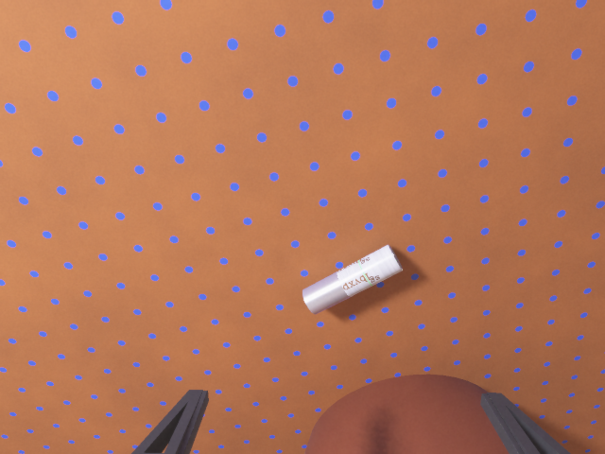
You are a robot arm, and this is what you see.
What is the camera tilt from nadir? roughly 30 deg
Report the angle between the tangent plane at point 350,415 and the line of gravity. roughly 19 deg
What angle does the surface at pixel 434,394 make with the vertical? roughly 19 deg
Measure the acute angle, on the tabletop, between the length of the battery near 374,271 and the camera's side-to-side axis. roughly 32 deg
